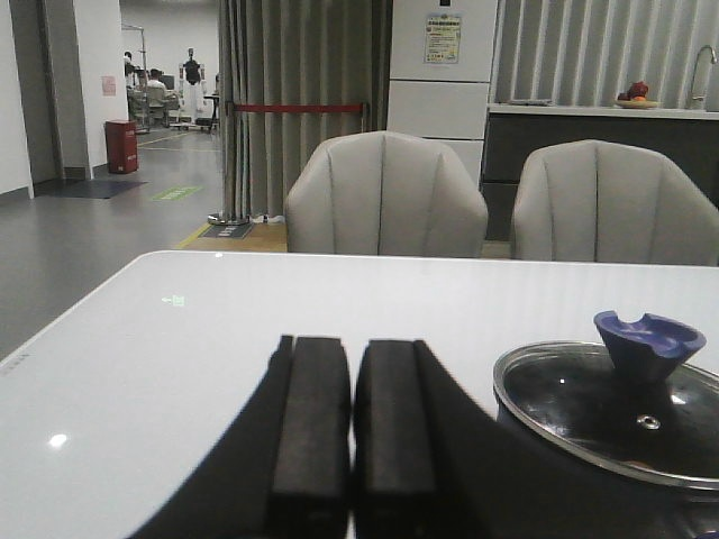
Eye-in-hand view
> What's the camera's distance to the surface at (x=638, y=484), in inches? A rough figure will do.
The camera is 11 inches from the surface at (x=638, y=484).
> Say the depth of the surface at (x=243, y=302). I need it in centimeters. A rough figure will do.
Roughly 71 centimeters.
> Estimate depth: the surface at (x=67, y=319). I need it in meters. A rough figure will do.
It's 0.60 meters away.
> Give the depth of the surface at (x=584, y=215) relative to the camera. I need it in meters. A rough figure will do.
That's 1.37 meters.
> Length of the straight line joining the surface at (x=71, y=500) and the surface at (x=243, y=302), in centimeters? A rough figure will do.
Roughly 35 centimeters in a straight line.
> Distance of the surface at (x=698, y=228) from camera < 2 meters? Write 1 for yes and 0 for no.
1
